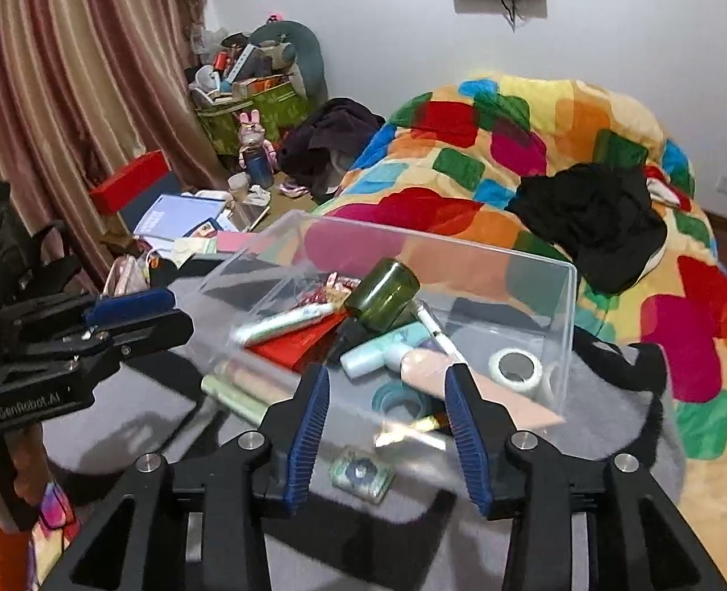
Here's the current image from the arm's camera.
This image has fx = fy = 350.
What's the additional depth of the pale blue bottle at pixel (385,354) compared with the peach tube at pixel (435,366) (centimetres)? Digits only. 4.7
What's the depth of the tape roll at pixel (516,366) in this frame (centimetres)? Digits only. 22.3
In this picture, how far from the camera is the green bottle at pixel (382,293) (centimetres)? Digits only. 27.0
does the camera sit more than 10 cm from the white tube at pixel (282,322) Yes.
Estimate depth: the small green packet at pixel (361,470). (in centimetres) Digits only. 20.1
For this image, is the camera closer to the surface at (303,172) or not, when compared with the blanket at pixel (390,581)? No.
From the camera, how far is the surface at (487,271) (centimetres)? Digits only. 25.7
